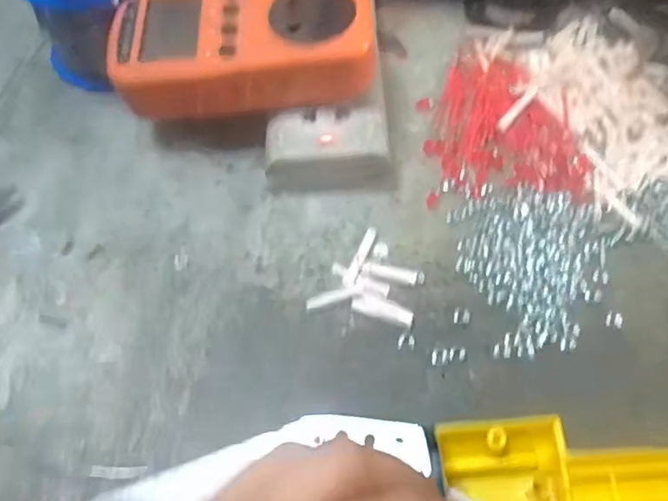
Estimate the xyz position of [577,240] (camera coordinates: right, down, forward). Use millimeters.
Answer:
(121, -5, 294)

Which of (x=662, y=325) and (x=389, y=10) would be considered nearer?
(x=662, y=325)

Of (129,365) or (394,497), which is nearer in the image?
(394,497)

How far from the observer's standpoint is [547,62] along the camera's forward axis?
1.136 ft

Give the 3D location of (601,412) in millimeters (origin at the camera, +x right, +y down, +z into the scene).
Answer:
(114, 69, 255)

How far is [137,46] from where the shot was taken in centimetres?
28.0

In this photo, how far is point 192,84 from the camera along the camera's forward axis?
27.8 centimetres

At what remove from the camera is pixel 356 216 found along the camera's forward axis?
0.995ft

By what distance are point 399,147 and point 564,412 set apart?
0.513 ft

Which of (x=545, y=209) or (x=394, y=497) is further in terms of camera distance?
(x=545, y=209)

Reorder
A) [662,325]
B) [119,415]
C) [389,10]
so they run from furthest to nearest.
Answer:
1. [389,10]
2. [662,325]
3. [119,415]

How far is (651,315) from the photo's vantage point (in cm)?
28.0

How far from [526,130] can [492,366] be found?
0.131m

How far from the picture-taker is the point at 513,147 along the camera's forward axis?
315mm

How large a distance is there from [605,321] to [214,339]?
0.594 ft

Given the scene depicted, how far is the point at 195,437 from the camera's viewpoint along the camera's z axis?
24.9cm

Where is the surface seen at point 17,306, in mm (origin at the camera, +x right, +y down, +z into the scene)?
(-148, 26, 274)

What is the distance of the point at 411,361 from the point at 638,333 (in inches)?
4.18

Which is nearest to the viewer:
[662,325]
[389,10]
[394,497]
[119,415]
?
[394,497]

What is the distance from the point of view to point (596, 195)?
30.6cm

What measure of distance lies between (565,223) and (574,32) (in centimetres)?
14.0

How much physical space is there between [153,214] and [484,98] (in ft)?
0.633

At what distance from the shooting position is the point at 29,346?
265 mm
